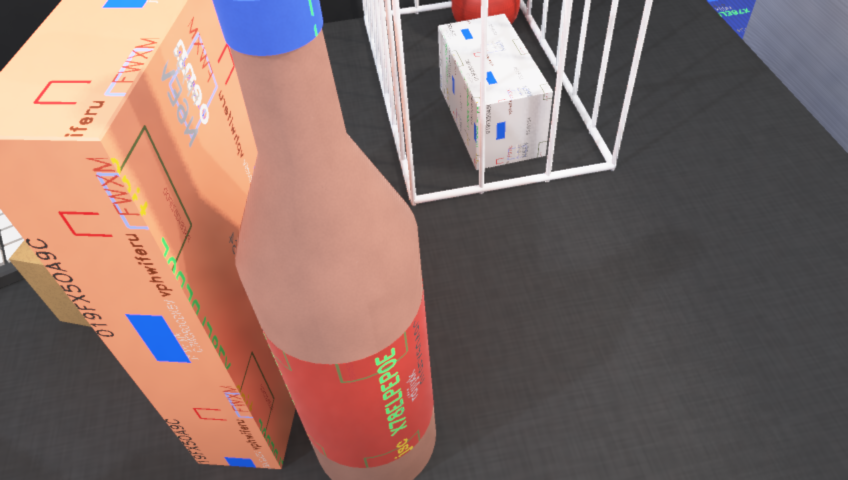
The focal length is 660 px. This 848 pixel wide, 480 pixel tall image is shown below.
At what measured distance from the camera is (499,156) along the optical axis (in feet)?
1.836

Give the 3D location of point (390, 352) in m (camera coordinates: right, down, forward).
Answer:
(-0.014, 0.049, 0.285)

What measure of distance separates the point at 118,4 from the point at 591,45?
522 millimetres

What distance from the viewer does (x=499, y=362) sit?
44.3 centimetres

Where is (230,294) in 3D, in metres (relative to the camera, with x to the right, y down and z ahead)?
(-0.092, 0.026, 0.313)

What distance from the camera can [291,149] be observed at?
21.6cm

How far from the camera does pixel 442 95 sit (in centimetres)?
63.7

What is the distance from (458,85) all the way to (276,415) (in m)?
0.314

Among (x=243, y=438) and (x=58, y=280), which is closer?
(x=58, y=280)

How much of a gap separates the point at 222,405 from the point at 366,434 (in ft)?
0.254

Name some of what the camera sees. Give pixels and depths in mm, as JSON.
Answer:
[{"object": "bottle", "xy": [329, 254], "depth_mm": 239}]

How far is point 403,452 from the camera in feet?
1.182

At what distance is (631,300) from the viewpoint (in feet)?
1.541

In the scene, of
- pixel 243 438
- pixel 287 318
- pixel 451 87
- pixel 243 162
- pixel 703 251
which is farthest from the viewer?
pixel 451 87

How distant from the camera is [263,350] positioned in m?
0.362

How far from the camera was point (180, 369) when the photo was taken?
0.315 meters

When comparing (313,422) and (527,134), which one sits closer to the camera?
(313,422)

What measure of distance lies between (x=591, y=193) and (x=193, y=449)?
352 millimetres
